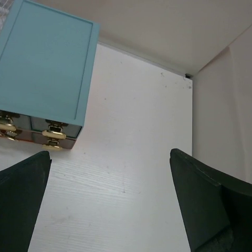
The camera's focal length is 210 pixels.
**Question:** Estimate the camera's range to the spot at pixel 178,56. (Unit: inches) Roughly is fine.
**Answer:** 25 in

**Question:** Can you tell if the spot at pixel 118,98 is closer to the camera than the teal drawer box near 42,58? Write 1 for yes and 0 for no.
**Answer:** 0

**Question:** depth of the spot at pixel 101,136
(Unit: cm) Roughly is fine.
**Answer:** 49 cm

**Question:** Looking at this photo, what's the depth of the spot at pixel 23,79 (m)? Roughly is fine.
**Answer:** 0.32 m

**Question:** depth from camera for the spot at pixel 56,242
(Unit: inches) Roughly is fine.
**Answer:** 15 in

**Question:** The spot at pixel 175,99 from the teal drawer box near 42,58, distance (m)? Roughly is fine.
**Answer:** 0.40 m

